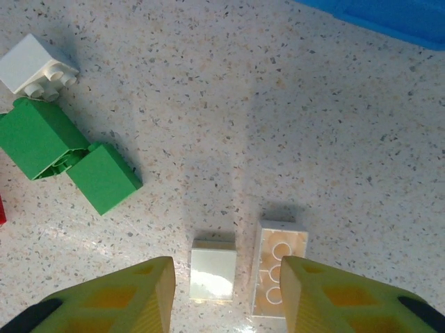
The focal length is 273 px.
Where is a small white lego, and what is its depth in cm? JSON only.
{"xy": [214, 271], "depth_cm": 18.9}
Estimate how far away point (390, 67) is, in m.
0.192
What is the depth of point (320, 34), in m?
0.188
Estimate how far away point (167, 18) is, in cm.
18.4
